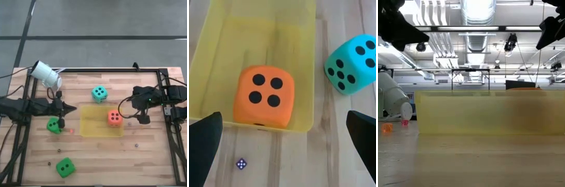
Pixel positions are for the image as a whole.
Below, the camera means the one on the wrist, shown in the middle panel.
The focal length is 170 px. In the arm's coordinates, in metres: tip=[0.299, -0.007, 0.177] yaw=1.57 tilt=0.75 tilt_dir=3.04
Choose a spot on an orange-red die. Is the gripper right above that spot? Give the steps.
Orange-red die: at (262, 97)
Where the gripper would land: (267, 146)
Error right in the picture ~ -0.013 m
Error up in the picture ~ 0.056 m
Picture right, in the arm's axes = (cos(yaw), sin(yaw)) = (cos(1.57), sin(1.57)) = (0.001, 1.000)
Picture up, in the arm's axes = (-sin(yaw), cos(yaw)) = (-1.000, 0.001)
Move = error right * picture right + error up * picture up = -0.013 * (0.001, 1.000) + 0.056 * (-1.000, 0.001) = (-0.056, -0.013) m
Target = tip + move = (0.299, -0.007) + (-0.056, -0.013) = (0.243, -0.020) m
Distance to move = sqrt((-0.056)**2 + (-0.013)**2) = 0.057 m
Lined up (within 0.02 m)? 0.057 >= 0.02, so no
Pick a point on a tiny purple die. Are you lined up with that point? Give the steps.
Tiny purple die: at (241, 164)
Where the gripper would land: (267, 146)
Error right in the picture ~ -0.042 m
Error up in the picture ~ -0.029 m
Picture right, in the arm's axes = (cos(yaw), sin(yaw)) = (cos(1.57), sin(1.57)) = (0.001, 1.000)
Picture up, in the arm's axes = (-sin(yaw), cos(yaw)) = (-1.000, 0.001)
Move = error right * picture right + error up * picture up = -0.042 * (0.001, 1.000) + (-0.029) * (-1.000, 0.001) = (0.029, -0.042) m
Target = tip + move = (0.299, -0.007) + (0.029, -0.042) = (0.328, -0.049) m
Distance to move = sqrt(0.029**2 + (-0.042)**2) = 0.051 m
Lined up (within 0.02 m)? 0.051 >= 0.02, so no
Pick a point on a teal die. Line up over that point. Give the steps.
Teal die: at (357, 64)
Where the gripper would land: (267, 146)
Error right in the picture ~ 0.136 m
Error up in the picture ~ 0.120 m
Picture right, in the arm's axes = (cos(yaw), sin(yaw)) = (cos(1.57), sin(1.57)) = (0.001, 1.000)
Picture up, in the arm's axes = (-sin(yaw), cos(yaw)) = (-1.000, 0.001)
Move = error right * picture right + error up * picture up = 0.136 * (0.001, 1.000) + 0.120 * (-1.000, 0.001) = (-0.120, 0.136) m
Target = tip + move = (0.299, -0.007) + (-0.120, 0.136) = (0.179, 0.129) m
Distance to move = sqrt((-0.120)**2 + 0.136**2) = 0.181 m
Lined up already (within 0.02 m)? 0.181 >= 0.02, so no
